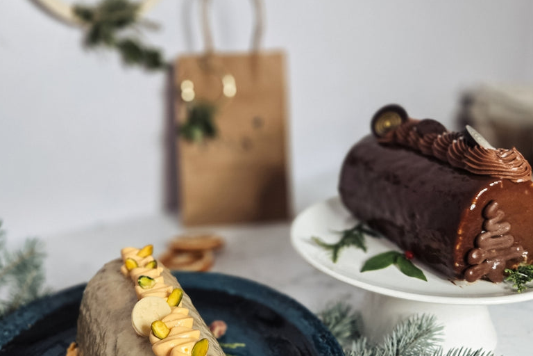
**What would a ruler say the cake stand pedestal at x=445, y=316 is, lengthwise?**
107mm

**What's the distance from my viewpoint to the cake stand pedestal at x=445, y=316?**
698mm

